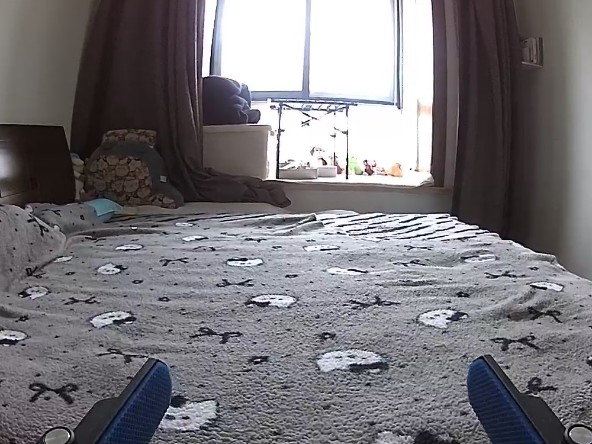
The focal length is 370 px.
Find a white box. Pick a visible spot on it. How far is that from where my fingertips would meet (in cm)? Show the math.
Where the fingertips would meet: at (321, 352), depth ≈ 13.1 cm
White box: at (237, 150), depth ≈ 191.1 cm
Ahead = object depth − fingertip depth = 191.1 − 13.1 = 178.0 cm
Right of the fingertips ≈ -46.6 cm
Down from the fingertips ≈ -62.4 cm
Total distance = √(ahead² + right² + down²) = √(178.0² + (-46.6)² + (-62.4)²) = 194.3 cm
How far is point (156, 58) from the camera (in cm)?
158.5
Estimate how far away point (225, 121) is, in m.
1.898
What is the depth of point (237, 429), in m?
0.348
